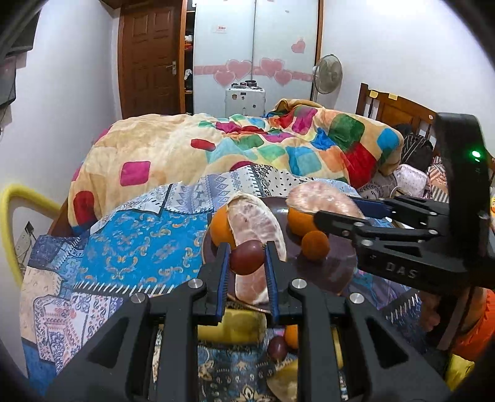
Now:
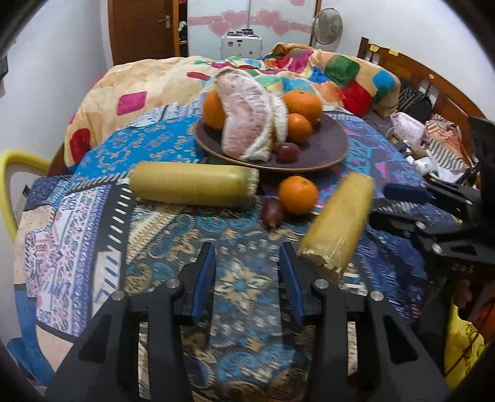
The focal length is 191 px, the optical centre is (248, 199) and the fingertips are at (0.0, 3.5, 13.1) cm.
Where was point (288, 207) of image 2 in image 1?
[291, 343]
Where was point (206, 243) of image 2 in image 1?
[221, 373]
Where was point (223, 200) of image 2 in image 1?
[237, 342]
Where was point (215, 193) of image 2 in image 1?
[231, 339]
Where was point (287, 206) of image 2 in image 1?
[290, 343]
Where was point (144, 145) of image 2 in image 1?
[151, 255]
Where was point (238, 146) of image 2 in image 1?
[250, 291]
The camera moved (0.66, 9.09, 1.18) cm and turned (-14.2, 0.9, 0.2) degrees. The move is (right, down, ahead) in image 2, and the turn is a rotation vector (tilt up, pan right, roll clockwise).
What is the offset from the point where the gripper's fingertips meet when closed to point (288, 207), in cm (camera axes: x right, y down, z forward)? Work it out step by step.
In image 1: (291, 343)
Lens distortion: too large to triangulate
Estimated depth ≈ 14.7 cm
Right of the camera = (x − centre x) × depth / focal length = (288 − 248) × 14.7 / 191 = 3.1 cm
Down from the camera = (y − centre y) × depth / focal length = (207 − 199) × 14.7 / 191 = 0.6 cm
Offset = (right, down, depth) − fingertips = (3.1, 0.6, 14.7) − (0.0, 3.5, 13.1) = (3.1, -2.9, 1.6) cm
Would the fingertips close on that exact spot? no
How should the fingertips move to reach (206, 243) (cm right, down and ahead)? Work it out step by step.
In image 1: (221, 373)
Lens distortion: too large to triangulate
Estimated depth ≈ 11.9 cm
Right of the camera ≈ -2.7 cm
Down from the camera ≈ 2.9 cm
Offset = (right, down, depth) − fingertips = (-2.7, 2.9, 11.9) − (0.0, 3.5, 13.1) = (-2.7, -0.6, -1.2) cm
Would the fingertips close on that exact spot? maybe
